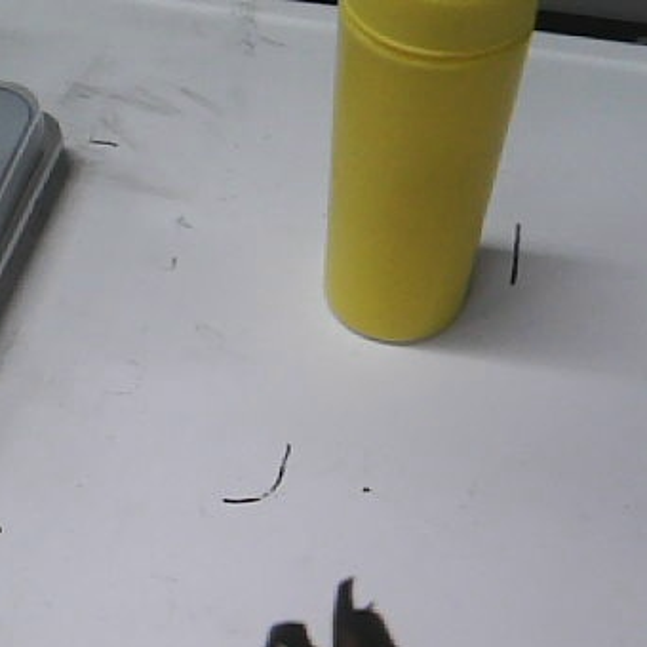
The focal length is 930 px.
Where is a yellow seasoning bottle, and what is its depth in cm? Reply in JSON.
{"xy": [429, 67], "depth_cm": 28.9}
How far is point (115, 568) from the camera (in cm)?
35.5
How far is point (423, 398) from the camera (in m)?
0.40
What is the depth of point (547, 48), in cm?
52.4
